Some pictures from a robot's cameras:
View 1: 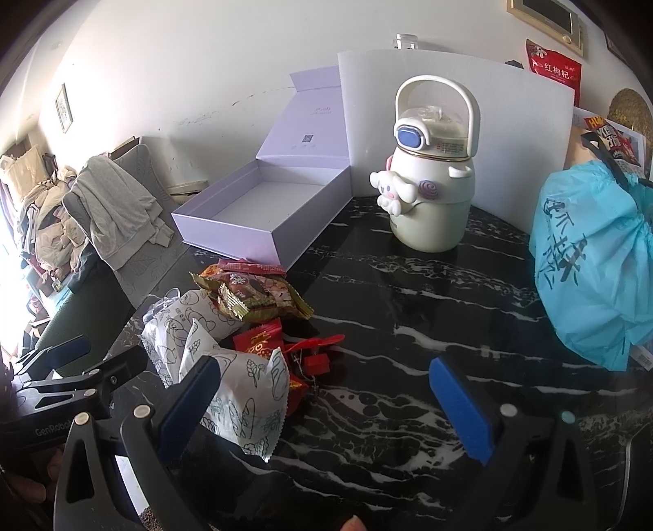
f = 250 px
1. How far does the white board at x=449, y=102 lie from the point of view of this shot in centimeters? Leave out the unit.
25.4
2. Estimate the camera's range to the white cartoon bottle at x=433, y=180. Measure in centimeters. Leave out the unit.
20.5
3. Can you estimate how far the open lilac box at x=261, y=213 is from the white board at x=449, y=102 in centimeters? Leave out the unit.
34.1
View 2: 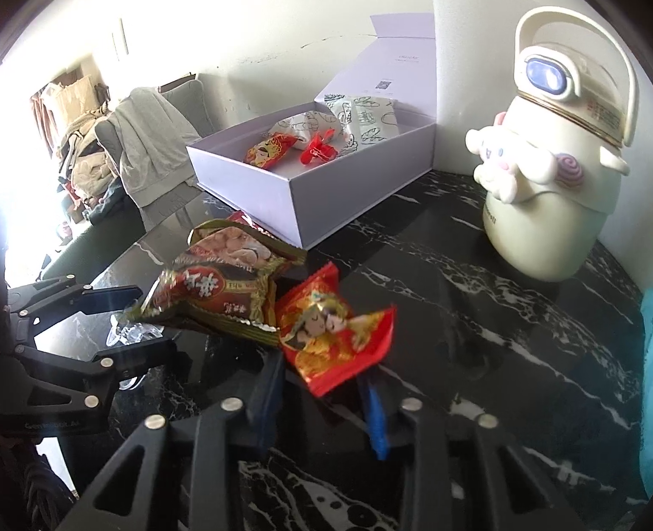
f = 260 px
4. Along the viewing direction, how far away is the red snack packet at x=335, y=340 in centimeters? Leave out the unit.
10.5
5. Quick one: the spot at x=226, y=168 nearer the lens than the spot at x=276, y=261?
Nope
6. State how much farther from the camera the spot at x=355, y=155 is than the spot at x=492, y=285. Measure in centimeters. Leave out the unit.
2.5
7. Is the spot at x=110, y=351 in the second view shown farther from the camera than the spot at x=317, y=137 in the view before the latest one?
Nope
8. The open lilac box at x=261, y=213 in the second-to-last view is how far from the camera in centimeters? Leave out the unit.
39.1
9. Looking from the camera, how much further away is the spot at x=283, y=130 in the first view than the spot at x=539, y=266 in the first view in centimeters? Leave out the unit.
25.0
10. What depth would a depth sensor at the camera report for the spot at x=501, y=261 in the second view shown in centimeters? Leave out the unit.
16.6
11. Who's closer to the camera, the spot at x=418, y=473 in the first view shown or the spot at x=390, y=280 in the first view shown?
spot at x=418, y=473 in the first view shown
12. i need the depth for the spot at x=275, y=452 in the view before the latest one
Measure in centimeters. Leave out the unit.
15.4
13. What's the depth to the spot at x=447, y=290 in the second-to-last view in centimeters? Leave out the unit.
23.9
